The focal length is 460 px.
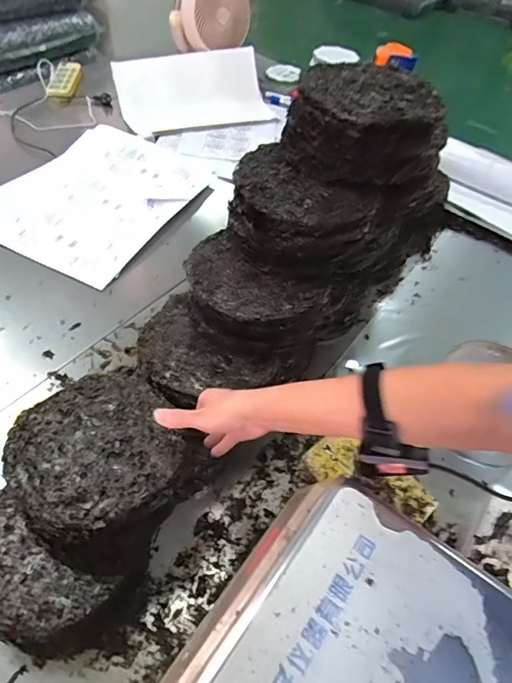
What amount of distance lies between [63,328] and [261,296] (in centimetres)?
45.0

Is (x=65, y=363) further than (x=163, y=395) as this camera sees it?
Yes

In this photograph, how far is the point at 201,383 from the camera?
633 mm

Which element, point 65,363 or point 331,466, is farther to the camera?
point 65,363

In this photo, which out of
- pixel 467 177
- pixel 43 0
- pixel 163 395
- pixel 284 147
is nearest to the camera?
pixel 163 395

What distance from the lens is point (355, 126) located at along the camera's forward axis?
589 mm

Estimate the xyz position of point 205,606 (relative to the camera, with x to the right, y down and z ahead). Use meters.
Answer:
(-0.068, 0.357, 0.620)

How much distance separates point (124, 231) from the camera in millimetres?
1071

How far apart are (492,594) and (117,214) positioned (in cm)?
102.8

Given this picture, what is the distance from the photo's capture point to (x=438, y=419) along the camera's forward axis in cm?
40.1

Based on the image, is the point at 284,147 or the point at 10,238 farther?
the point at 10,238

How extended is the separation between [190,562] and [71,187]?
0.929 m

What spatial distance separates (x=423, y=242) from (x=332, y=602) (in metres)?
0.983

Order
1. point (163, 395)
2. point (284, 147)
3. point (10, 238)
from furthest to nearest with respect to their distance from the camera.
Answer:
point (10, 238) → point (284, 147) → point (163, 395)

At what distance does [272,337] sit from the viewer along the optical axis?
0.663m

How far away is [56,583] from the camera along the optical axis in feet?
1.761

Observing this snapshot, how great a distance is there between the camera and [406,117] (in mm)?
609

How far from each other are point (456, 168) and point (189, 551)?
1.202 metres

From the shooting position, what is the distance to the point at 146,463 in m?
0.549

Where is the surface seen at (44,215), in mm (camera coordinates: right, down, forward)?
(-497, -296, 1082)

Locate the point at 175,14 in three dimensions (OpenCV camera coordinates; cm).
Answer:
(-24.0, -97.1, 136.8)

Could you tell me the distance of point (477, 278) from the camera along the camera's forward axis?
43.79 inches

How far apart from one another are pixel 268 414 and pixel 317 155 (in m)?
0.386
